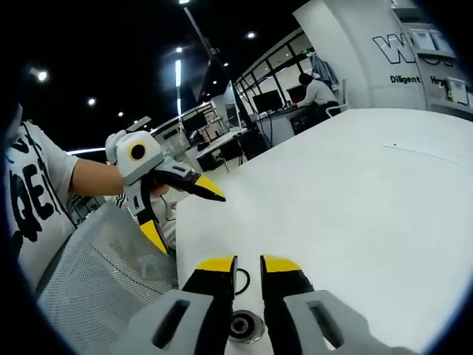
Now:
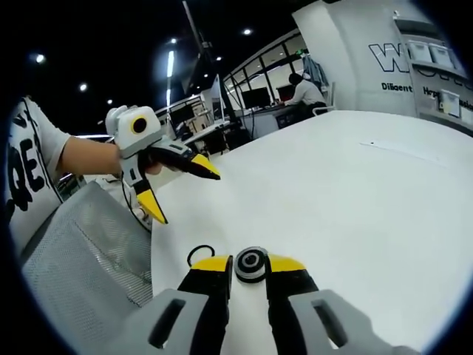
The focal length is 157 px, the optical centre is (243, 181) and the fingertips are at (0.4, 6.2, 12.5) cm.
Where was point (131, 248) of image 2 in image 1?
[154, 268]
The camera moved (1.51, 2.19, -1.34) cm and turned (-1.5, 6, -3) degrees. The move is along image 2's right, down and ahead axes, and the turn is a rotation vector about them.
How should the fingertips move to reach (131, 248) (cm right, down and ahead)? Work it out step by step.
In image 1: (154, 268)
Lens distortion: too large to triangulate
Depth by eye ≈ 22.7 cm
Right of the camera ≈ -21.8 cm
Down from the camera ≈ 13.3 cm
From the fingertips = (right, down, depth) - fingertips = (-21.8, 13.3, 22.7) - (0.4, 6.2, 12.5) = (-22.2, 7.1, 10.2) cm
Between the fingers? no
